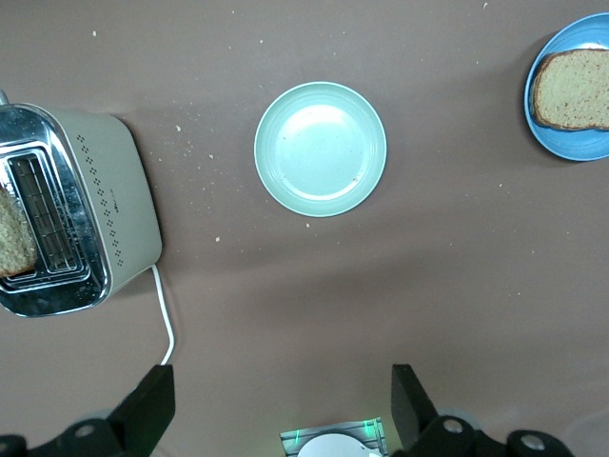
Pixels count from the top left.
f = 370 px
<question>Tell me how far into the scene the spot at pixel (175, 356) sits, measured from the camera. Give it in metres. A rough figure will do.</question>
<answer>Approx. 0.67 metres</answer>
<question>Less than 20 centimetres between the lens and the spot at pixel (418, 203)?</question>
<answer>No</answer>
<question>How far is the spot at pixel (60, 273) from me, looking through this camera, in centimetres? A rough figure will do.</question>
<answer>Approx. 44 centimetres</answer>
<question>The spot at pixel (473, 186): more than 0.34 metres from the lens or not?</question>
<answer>Yes</answer>
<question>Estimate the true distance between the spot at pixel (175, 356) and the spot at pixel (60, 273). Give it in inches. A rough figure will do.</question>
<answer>Approx. 12 inches</answer>
